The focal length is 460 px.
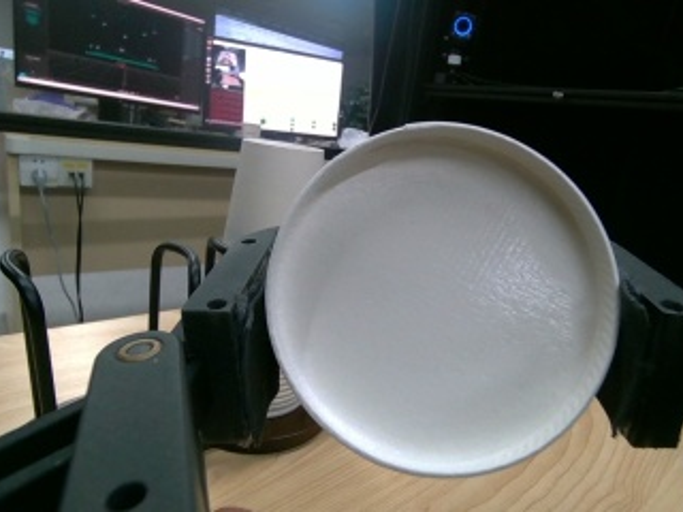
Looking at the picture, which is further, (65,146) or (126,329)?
(65,146)

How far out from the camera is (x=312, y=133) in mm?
2108

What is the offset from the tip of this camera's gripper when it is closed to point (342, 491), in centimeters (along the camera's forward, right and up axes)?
(17.1, -1.7, -13.8)

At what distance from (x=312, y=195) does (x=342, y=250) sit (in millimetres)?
12

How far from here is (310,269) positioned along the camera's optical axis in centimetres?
8.9

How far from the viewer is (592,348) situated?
79mm

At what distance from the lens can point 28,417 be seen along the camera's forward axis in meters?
0.320

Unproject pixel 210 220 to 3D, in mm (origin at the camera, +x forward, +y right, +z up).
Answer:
(1636, -451, 123)

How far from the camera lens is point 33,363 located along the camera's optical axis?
0.221 meters

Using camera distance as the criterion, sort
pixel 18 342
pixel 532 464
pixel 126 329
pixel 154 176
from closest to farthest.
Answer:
pixel 532 464 < pixel 18 342 < pixel 126 329 < pixel 154 176

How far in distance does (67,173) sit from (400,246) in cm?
148.8

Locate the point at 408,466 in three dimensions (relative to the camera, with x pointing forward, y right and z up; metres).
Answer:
(0.076, 0.011, -0.035)

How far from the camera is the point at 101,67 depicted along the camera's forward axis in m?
1.630

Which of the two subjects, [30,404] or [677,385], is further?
[30,404]

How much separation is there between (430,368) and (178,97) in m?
1.954

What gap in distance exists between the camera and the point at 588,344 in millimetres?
80

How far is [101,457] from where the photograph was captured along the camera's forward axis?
5.3 centimetres

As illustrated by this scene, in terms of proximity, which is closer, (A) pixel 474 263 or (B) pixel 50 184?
(A) pixel 474 263

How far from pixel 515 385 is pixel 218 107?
6.563ft

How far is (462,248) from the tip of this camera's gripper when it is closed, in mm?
25

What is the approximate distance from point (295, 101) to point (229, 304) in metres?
2.078

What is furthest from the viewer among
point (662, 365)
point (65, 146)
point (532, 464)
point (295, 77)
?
point (295, 77)

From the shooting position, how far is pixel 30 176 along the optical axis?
1.296 m

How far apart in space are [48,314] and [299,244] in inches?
63.31

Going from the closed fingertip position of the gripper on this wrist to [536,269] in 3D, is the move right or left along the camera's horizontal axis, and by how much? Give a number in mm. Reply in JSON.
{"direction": "right", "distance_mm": 19}

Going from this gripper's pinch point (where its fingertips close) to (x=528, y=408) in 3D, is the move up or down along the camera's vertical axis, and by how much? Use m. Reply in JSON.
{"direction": "down", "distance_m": 0.021}

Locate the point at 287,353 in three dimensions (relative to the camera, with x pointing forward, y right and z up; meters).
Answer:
(0.084, -0.010, -0.017)
